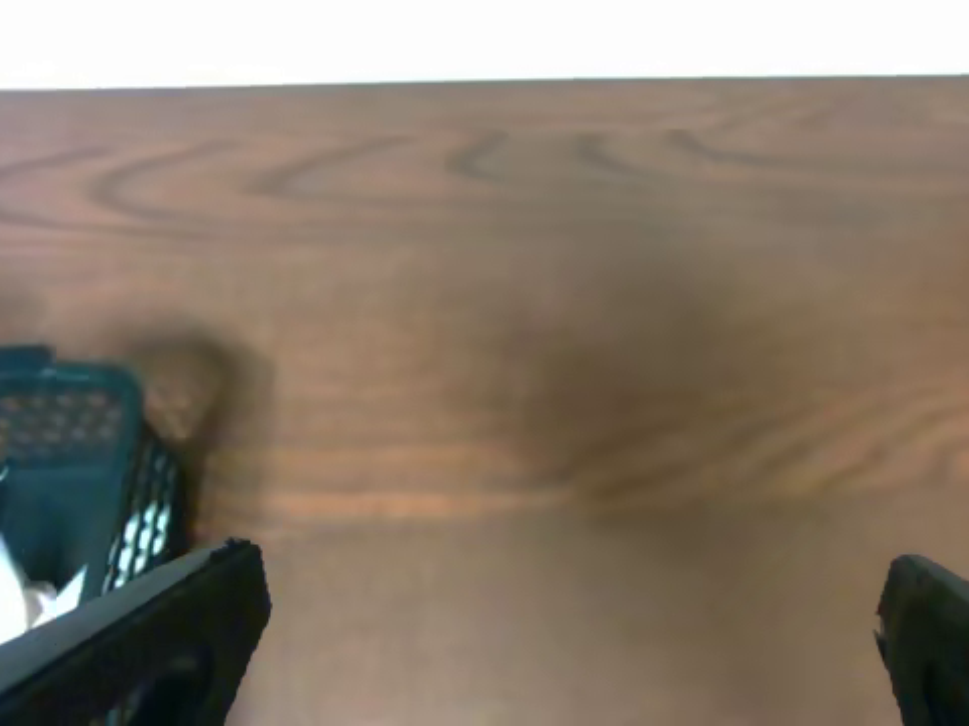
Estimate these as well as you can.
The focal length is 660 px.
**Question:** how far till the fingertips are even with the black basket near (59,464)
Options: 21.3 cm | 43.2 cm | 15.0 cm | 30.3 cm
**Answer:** 21.3 cm

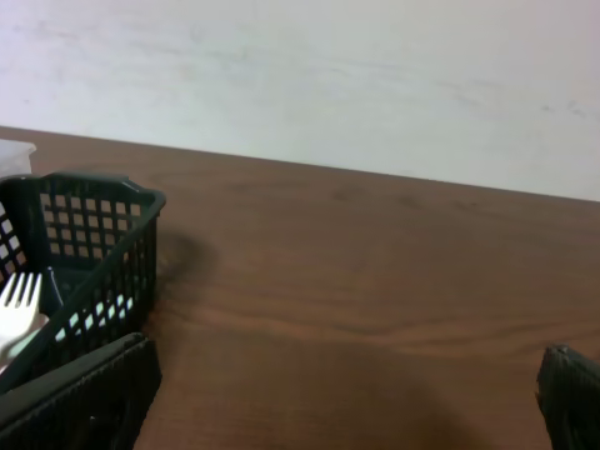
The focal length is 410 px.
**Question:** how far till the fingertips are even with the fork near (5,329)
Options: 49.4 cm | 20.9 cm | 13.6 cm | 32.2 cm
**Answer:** 13.6 cm

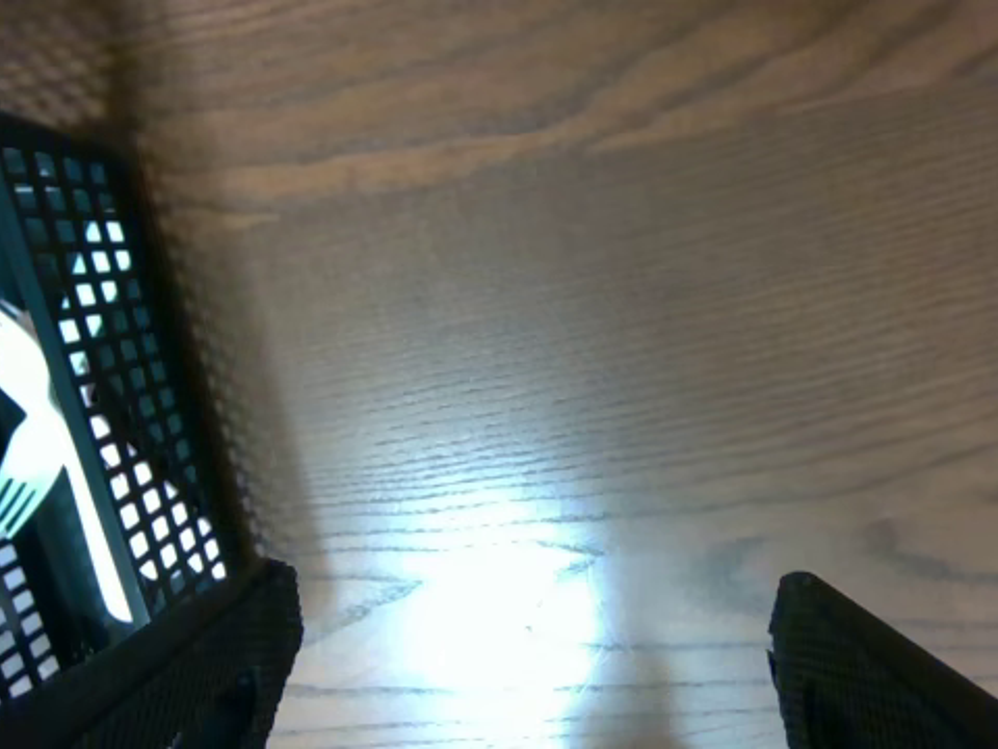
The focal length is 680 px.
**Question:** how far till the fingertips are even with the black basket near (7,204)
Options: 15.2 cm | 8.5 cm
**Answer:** 15.2 cm

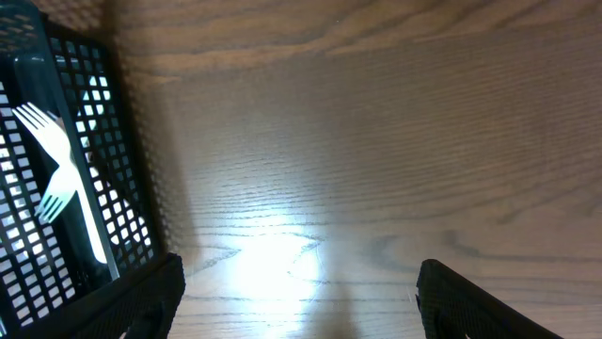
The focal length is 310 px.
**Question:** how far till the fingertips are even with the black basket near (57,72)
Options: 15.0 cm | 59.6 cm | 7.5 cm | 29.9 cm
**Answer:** 15.0 cm

